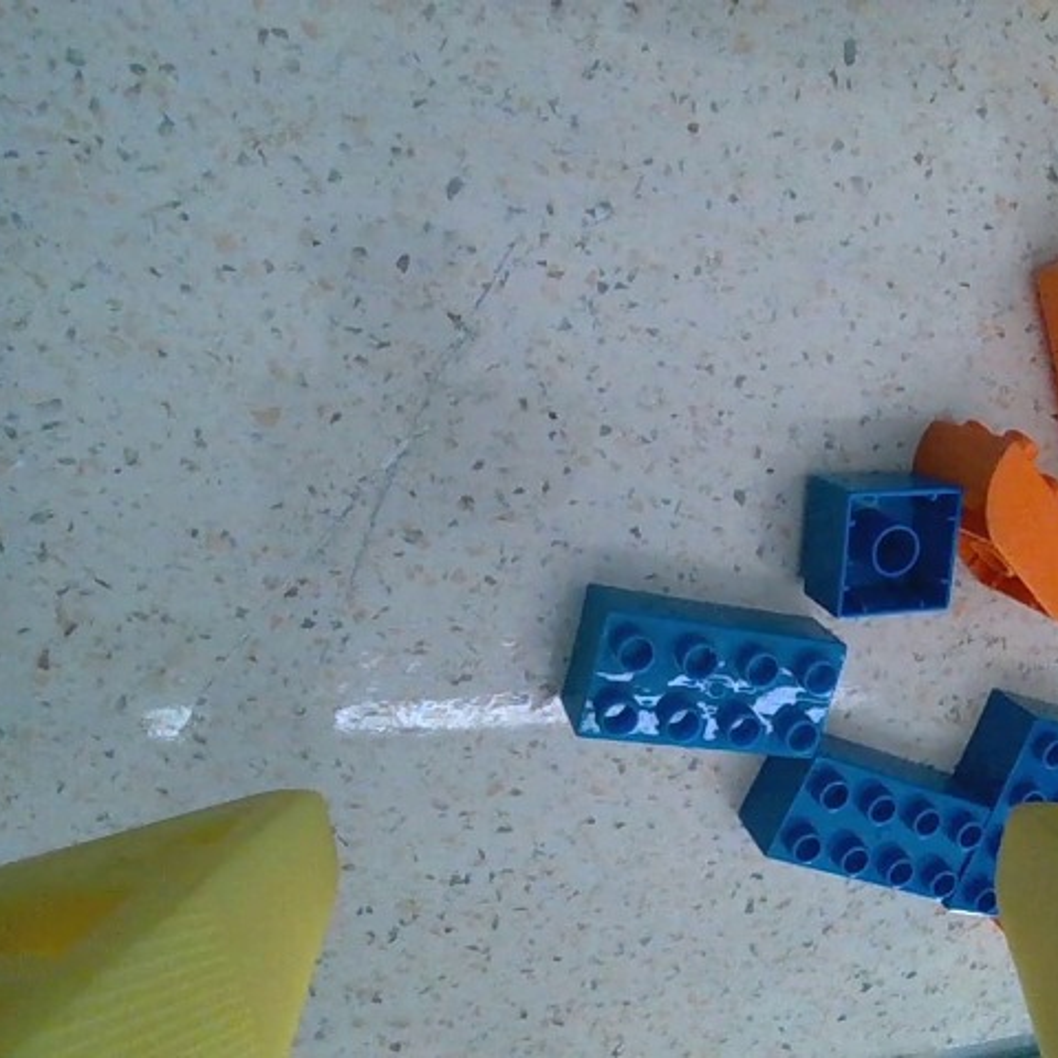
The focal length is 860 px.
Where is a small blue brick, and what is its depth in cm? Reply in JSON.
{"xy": [882, 543], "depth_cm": 21.2}
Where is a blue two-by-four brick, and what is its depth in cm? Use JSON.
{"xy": [704, 675], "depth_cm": 20.1}
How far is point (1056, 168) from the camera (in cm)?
21.6
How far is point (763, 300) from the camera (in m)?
0.203
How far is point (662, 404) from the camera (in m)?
0.203
